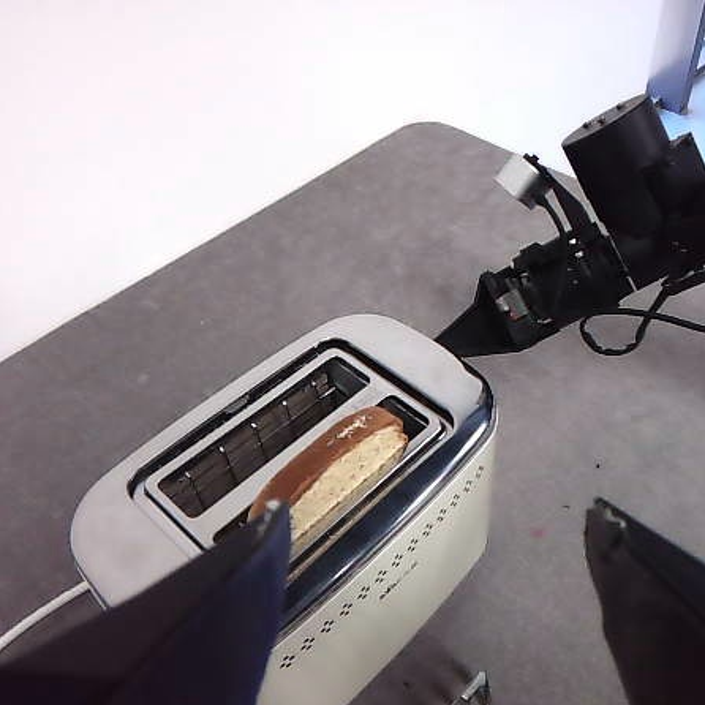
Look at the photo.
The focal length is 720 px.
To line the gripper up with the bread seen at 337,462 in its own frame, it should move 5.4 centimeters left and 10.0 centimeters down.
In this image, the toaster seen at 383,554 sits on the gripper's left.
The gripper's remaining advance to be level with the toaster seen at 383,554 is 22.7 centimeters.
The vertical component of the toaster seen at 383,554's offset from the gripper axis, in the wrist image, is 16.0 centimeters down.
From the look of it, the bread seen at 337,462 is 37.5 centimeters from the camera.
